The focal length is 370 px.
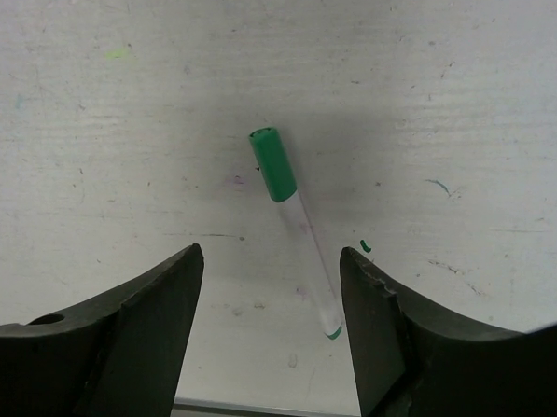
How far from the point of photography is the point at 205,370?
0.833 ft

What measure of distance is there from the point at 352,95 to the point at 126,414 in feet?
0.41

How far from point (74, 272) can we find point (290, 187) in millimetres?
150

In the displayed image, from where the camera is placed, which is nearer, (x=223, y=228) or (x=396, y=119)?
(x=396, y=119)

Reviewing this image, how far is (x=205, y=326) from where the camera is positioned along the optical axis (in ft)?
0.75

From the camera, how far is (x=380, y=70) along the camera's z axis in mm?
136

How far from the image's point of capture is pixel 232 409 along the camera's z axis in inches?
10.93

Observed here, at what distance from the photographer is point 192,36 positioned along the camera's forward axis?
14.0 cm

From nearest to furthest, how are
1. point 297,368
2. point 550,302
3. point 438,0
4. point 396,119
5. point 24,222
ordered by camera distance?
point 438,0, point 396,119, point 550,302, point 24,222, point 297,368

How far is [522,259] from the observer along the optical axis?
0.554 ft

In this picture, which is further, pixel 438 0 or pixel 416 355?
pixel 438 0

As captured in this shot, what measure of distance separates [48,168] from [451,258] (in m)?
0.20

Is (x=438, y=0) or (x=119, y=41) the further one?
(x=119, y=41)

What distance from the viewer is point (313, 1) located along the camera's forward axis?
12.8 cm

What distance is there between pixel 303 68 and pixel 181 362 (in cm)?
11.5

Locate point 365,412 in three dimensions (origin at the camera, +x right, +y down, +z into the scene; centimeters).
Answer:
(2.5, 5.9, 10.3)

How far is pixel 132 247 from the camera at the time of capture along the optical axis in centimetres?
20.2

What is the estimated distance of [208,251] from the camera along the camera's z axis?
0.640 feet

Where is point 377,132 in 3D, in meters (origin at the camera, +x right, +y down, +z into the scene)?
(0.040, -0.031, 0.148)

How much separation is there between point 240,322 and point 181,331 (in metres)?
0.10

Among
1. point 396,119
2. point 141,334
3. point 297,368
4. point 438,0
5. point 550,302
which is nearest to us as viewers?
point 141,334

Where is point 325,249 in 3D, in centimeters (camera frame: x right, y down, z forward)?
(2.3, 2.1, 18.3)
